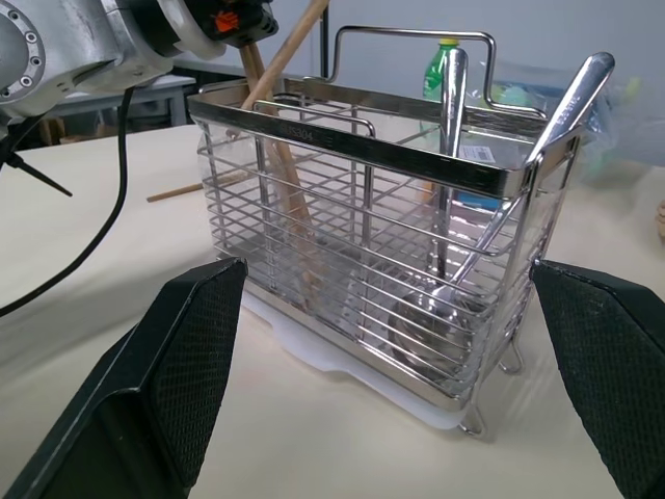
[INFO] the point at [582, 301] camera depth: 80 mm
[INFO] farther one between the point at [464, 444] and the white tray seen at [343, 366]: the white tray seen at [343, 366]
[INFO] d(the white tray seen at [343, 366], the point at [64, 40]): 231 mm
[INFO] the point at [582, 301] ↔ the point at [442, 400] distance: 147 mm
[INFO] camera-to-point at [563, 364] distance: 86 mm
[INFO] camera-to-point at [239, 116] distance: 208 mm
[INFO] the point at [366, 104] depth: 246 mm
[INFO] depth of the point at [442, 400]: 211 mm
